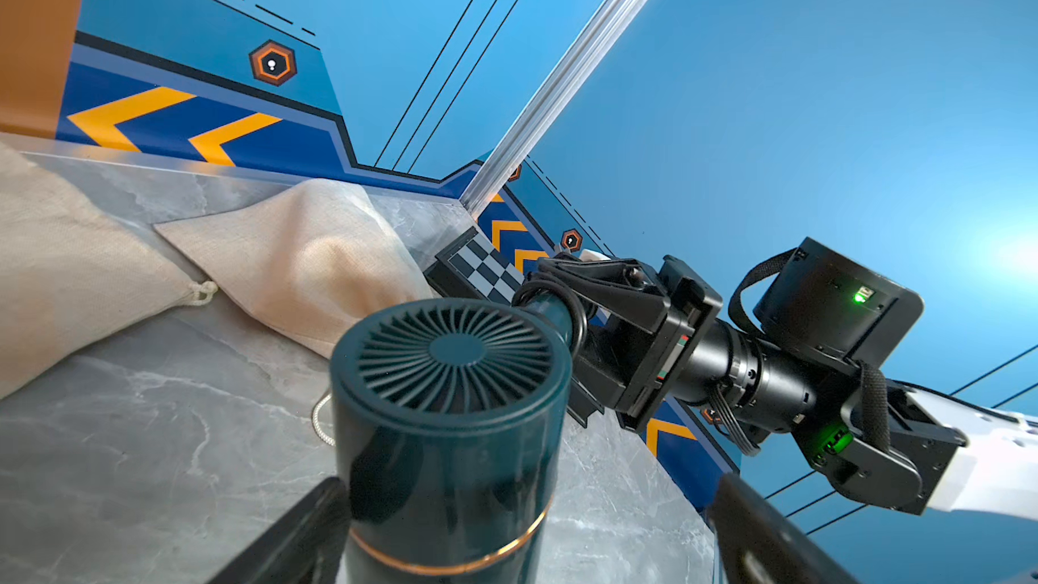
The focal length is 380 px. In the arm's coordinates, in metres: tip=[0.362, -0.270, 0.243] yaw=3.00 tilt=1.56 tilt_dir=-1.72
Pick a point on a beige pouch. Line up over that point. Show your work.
Beige pouch: pixel (304, 255)
Going straight down, the gripper lands at: (534, 495)
Gap right in the image ≈ -0.117 m
Gap up in the image ≈ 0.232 m
Image right, in the arm's axes = (cos(yaw), sin(yaw)) = (cos(3.00), sin(3.00)) = (-0.990, 0.141)
Image up, in the arm's axes = (-sin(yaw), cos(yaw)) = (-0.141, -0.990)
Move = gap right × image right + gap up × image up = -0.117 × (-0.990, 0.141) + 0.232 × (-0.141, -0.990) = (0.083, -0.246) m
New position = tip + move = (0.362, -0.270) + (0.083, -0.246) = (0.445, -0.516) m
Length of the move = √(0.083² + (-0.246)²) = 0.260 m
Lined up before the move (within 0.02 m)? 0.260 ≥ 0.02, so no
